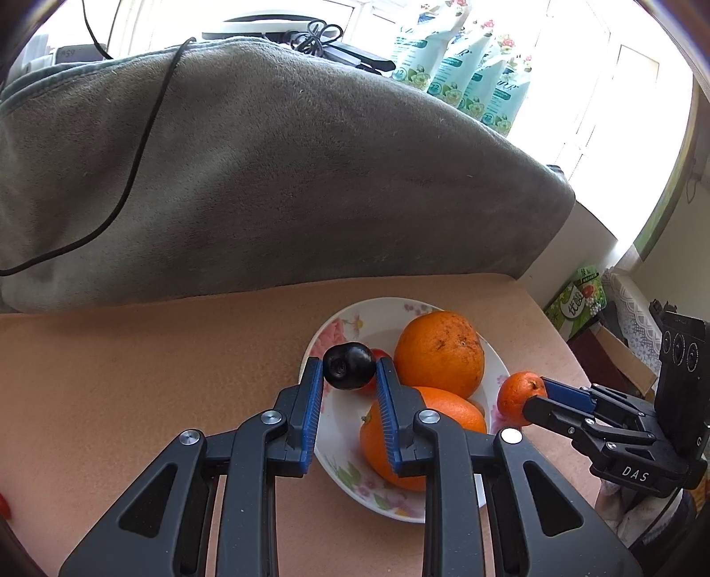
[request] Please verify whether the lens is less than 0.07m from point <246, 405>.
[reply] No
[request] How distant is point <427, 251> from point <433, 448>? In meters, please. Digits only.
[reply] 0.227
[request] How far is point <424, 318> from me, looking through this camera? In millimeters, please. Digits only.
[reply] 190
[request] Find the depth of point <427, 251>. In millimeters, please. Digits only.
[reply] 269
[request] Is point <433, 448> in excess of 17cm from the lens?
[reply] No
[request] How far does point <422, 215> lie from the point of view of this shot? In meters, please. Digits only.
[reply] 0.223
